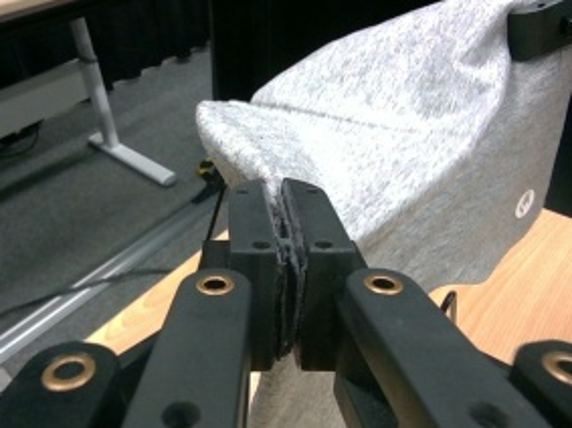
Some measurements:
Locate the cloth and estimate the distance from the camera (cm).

x=421, y=134, 18 centimeters

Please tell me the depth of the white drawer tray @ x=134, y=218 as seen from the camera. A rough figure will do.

white drawer tray not visible

